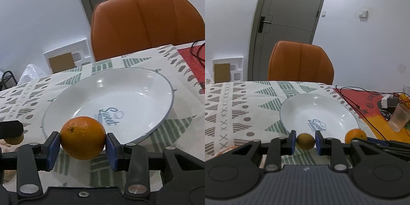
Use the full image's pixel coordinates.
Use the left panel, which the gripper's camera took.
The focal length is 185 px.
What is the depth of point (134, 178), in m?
0.064
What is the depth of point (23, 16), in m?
1.637
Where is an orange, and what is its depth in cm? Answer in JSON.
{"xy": [83, 137], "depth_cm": 12.2}
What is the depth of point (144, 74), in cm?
31.0
